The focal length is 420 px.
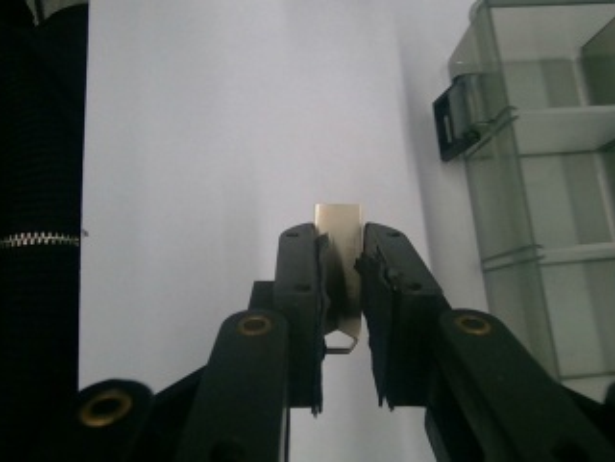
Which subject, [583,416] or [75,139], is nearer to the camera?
[583,416]

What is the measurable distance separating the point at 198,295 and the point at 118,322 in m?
0.03

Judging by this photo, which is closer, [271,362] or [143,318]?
[271,362]

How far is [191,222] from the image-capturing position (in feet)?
0.56

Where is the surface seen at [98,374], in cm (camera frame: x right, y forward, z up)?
(-8.0, 15.9, -5.5)

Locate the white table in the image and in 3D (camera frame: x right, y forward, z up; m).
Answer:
(216, 145), at (-0.039, 0.179, 0.037)

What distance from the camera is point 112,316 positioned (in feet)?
0.54

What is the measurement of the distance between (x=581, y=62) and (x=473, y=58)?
0.07 metres

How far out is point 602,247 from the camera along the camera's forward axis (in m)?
0.14

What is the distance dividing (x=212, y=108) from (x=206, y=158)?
0.02 m

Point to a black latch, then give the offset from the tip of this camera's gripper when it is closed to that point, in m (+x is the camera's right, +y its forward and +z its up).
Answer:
(454, 116), offset (0.049, 0.051, 0.051)

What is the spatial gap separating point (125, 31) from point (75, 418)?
18.2 centimetres

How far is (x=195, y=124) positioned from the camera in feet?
0.59

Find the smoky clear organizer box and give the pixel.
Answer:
(600, 193)

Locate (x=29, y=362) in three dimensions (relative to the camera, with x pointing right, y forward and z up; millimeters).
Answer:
(-111, 165, -53)

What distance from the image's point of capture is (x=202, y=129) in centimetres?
18.0

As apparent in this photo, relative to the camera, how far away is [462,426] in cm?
6.4

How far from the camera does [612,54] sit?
0.17m

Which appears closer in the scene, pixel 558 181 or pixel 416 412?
pixel 416 412

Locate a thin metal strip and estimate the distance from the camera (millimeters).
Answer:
(339,226), 115 millimeters

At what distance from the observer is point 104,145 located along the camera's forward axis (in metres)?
0.18
